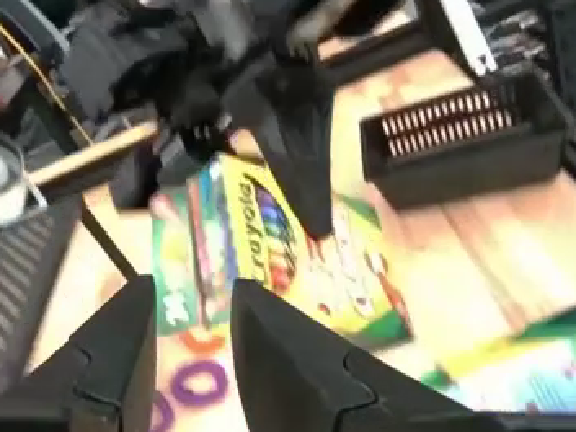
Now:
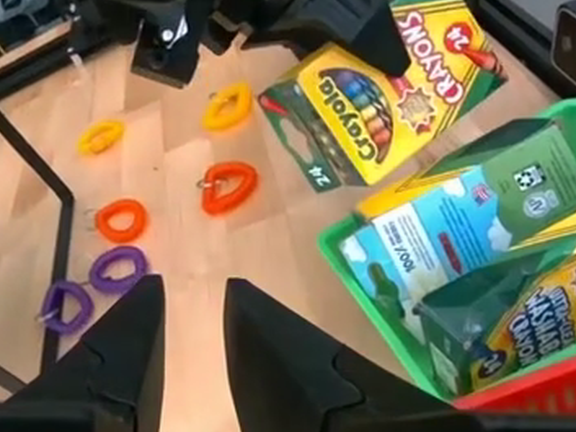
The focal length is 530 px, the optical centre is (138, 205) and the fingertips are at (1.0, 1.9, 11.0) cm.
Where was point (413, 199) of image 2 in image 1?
[502, 362]
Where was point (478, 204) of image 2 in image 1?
[567, 379]
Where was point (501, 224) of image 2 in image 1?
out of view
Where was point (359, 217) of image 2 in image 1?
[444, 373]
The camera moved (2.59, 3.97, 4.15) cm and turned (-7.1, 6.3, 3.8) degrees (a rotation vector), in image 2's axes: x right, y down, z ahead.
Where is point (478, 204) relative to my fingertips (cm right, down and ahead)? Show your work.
Match in image 1: (567, 379)
Lens distortion: small
Corrected for the turn = (567, 379) rotated by (7.1, -6.3, -3.8) degrees = (475, 275)
Parallax in y = 275 - 204 = 71 px
Pixels from centre = 275 - 205 = 70 px
Depth = (focal length × move down - pixels from centre × move ahead) / parallax = (530 × 3.97 - 70 × 4.15) / 71 = (2104.1 - 290.5) / 71 = 1813.6 / 71 = 25.5 cm
Right of the camera ≈ 16.6 cm
Down from the camera ≈ 0.0 cm
From the fingertips = (right, down, depth) - fingertips = (16.6, 0.0, 25.5) - (1.0, 1.9, 11.0) = (15.6, -1.9, 14.5) cm
Would the fingertips close on that exact spot? no
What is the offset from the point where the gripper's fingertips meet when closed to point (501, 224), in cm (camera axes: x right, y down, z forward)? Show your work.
Match in image 1: out of view, so can't triangulate
Depth ≈ 25.2 cm
Right of the camera ≈ 17.5 cm
Down from the camera ≈ 0.9 cm
From the fingertips = (right, down, depth) - fingertips = (17.5, 0.9, 25.2) - (1.0, 1.9, 11.0) = (16.5, -1.0, 14.2) cm
Would the fingertips close on that exact spot? no
